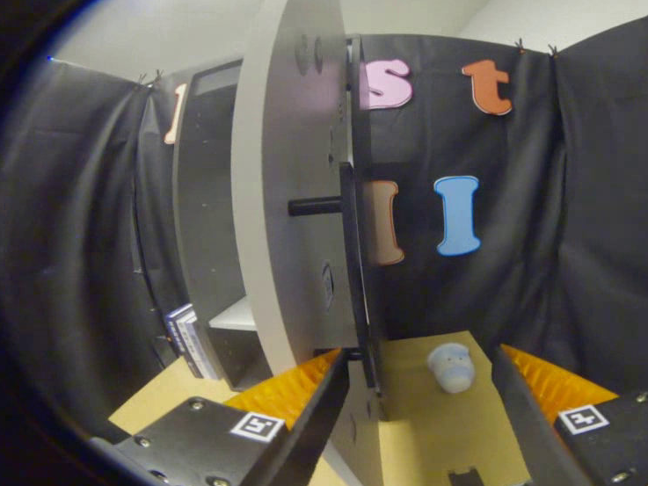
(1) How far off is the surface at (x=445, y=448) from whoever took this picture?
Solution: 422mm
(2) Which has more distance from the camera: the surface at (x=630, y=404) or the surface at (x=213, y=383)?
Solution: The surface at (x=213, y=383)
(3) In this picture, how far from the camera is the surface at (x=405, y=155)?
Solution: 893mm
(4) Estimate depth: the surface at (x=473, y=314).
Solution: 982mm
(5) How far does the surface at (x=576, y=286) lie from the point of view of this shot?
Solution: 762mm
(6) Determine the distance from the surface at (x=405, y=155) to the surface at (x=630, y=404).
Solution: 961mm
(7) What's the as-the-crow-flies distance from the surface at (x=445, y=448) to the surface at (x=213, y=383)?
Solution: 736mm
